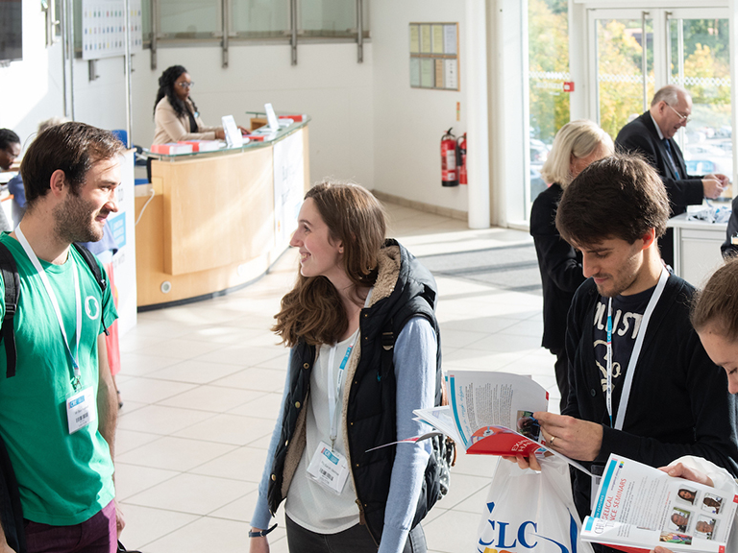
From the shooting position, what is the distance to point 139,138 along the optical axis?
12.6 metres

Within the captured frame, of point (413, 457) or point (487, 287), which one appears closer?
point (413, 457)

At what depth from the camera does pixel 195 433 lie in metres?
5.15

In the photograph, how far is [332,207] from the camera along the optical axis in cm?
226

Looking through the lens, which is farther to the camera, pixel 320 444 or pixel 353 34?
pixel 353 34

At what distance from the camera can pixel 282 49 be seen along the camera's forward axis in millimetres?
13355

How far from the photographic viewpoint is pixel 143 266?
7.86 metres

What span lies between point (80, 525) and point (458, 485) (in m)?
2.53

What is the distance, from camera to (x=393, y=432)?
2175mm

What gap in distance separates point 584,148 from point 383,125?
1040 cm

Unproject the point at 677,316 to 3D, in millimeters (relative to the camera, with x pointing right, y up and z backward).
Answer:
(595, -77, -1825)

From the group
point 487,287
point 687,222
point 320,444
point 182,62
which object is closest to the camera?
point 320,444

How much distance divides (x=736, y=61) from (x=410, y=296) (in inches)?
271

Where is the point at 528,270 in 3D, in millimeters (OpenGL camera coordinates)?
(1586, 62, -9368)

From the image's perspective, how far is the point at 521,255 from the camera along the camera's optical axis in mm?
10095

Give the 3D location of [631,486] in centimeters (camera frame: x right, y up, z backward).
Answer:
(43, -34, -155)

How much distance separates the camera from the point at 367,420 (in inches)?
84.6

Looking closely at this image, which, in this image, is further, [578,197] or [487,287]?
[487,287]

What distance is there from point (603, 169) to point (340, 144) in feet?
40.3

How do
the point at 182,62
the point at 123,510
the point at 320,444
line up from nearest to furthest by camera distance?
the point at 320,444
the point at 123,510
the point at 182,62

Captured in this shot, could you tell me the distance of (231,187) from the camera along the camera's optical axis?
27.5 ft

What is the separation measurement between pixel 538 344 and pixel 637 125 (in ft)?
6.28

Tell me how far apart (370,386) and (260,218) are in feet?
22.9
